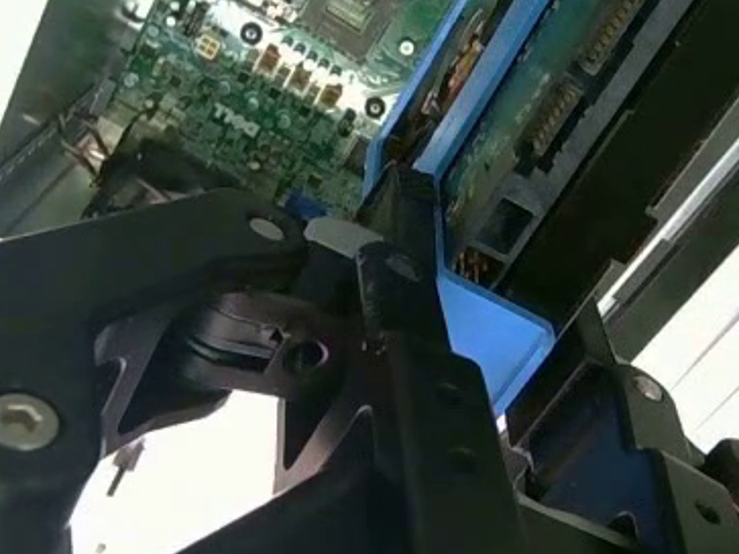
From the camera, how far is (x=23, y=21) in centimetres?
29.0

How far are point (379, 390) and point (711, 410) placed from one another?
1.748ft

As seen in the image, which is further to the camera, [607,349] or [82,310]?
[607,349]

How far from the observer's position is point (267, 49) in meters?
0.424

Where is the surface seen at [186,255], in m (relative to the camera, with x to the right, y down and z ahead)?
(-0.022, -0.002, 0.098)

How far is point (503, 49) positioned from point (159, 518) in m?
0.564

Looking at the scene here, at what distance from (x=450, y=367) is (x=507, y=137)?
0.055 metres

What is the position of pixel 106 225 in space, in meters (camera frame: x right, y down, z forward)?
(-0.030, -0.006, 0.096)

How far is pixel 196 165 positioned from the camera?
40.9 cm

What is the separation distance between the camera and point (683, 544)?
8.3cm

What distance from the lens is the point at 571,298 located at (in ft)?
0.433

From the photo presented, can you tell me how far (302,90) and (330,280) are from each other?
339mm

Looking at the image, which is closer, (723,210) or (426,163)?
(426,163)

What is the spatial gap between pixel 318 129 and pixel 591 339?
1.102ft

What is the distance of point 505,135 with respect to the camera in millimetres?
135

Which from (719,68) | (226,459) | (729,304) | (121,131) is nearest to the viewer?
(719,68)

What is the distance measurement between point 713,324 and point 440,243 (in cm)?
44.6

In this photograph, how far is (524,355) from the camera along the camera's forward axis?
0.132 m

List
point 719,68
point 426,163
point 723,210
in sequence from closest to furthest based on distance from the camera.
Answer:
point 719,68, point 426,163, point 723,210

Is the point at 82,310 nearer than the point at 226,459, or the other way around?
the point at 82,310

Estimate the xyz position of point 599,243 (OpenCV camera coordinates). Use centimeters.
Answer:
(3.7, -0.5, 12.8)

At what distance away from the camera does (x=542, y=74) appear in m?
0.131

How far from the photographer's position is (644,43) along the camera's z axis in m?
0.115
